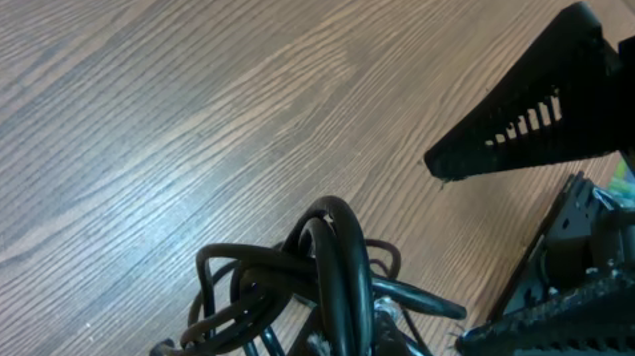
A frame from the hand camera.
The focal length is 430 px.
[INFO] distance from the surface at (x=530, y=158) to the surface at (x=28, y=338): 14 in
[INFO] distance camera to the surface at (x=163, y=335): 14 in
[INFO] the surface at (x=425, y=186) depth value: 19 in
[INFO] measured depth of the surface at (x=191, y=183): 16 in
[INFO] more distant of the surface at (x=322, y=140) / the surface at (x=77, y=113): The surface at (x=322, y=140)
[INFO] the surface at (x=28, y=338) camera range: 13 in
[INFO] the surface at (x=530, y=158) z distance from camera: 7 in
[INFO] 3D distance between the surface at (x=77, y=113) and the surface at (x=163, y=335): 8 in
